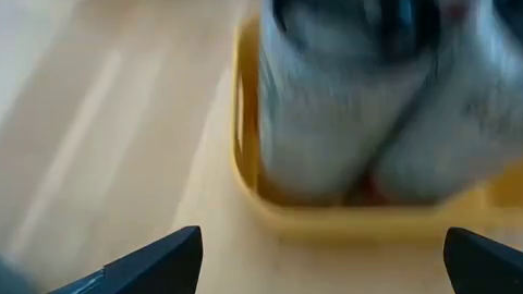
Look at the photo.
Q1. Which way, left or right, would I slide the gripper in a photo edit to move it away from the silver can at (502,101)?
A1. Left

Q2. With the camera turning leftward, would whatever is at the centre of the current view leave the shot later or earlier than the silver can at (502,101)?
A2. Later

